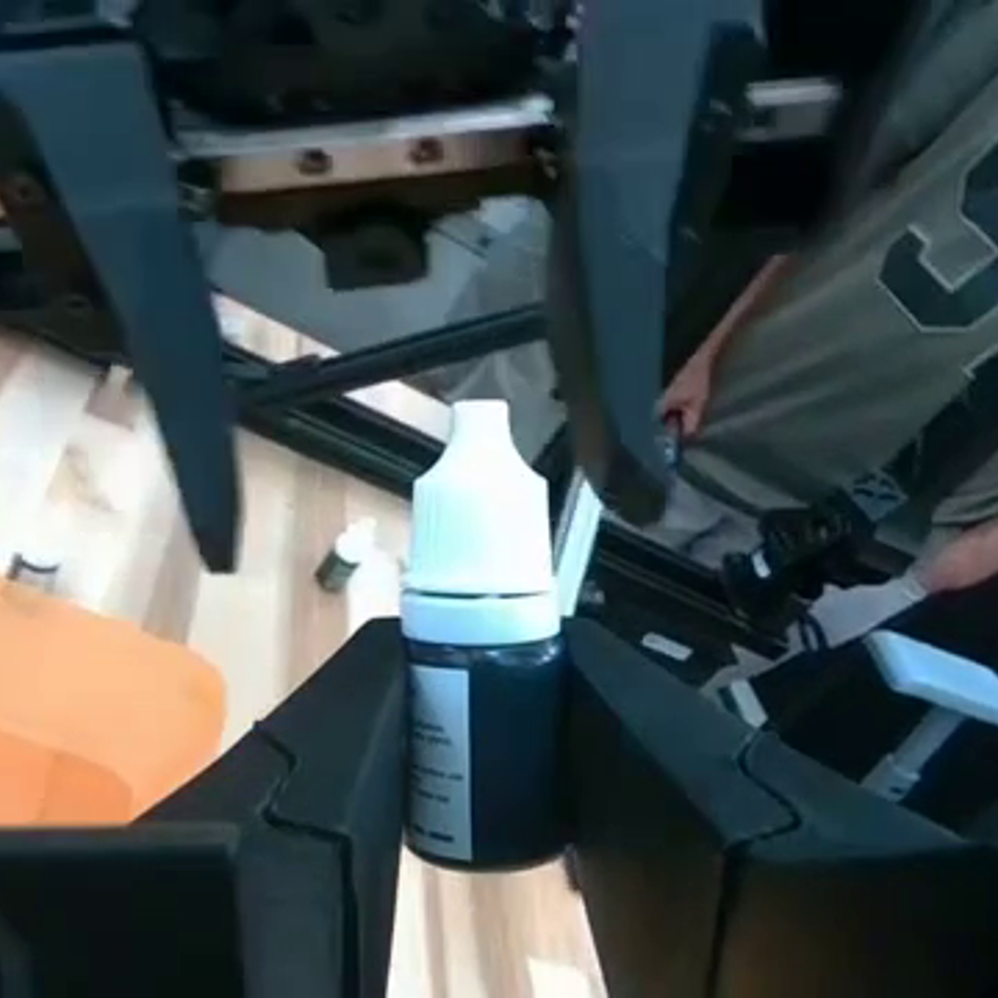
[request] Judging true size rather than image size, which is larger, the white cap near <483, 530> or the bottle near <475, 600>? Reply in plain English.
[reply] That's the bottle.
[request] How far back from the lens is the white cap near <483, 530>? Reply in plain English.
[reply] 9.4 cm from the camera.
[request] How wide do my fingers need to spread to hold the bottle near <475, 600>? Reply in plain English.
[reply] Best guess: 1.6 cm.
[request] Not the length, the width: how wide is the white cap near <483, 530>? Reply in plain English.
[reply] The white cap near <483, 530>: about 1.4 cm.
[request] Checking: how far is the bottle near <475, 600> from the white cap near <483, 530>? Reply in plain English.
[reply] It comes to 0.7 cm.
